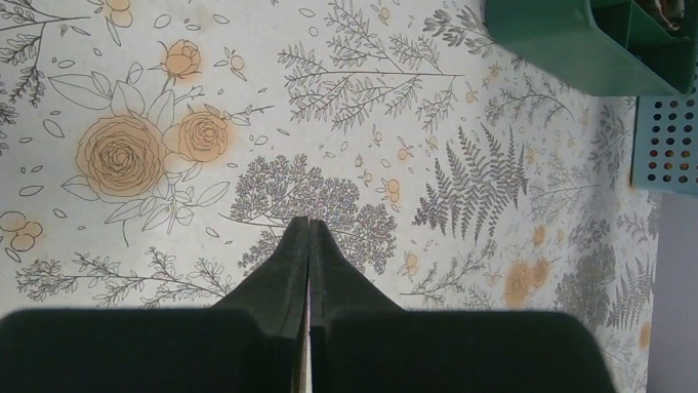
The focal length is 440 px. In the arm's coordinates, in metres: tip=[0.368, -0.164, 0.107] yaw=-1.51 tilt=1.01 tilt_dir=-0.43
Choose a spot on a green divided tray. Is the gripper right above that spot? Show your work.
Green divided tray: at (564, 16)
Going straight down, the gripper lands at: (199, 201)
Gap right in the picture: about 0.231 m
Gap up in the picture: about 0.122 m
Picture right, in the arm's axes = (cos(yaw), sin(yaw)) = (cos(-1.51), sin(-1.51)) = (0.061, -0.998)
Picture up, in the arm's axes = (-sin(yaw), cos(yaw)) = (0.998, 0.061)
Move = gap right * picture right + gap up * picture up = 0.231 * (0.061, -0.998) + 0.122 * (0.998, 0.061) = (0.136, -0.223) m
Target = tip + move = (0.368, -0.164) + (0.136, -0.223) = (0.504, -0.387) m
Length of the move = sqrt(0.136^2 + (-0.223)^2) = 0.261 m
Lined up (within 0.02 m)? 0.261 >= 0.02, so no
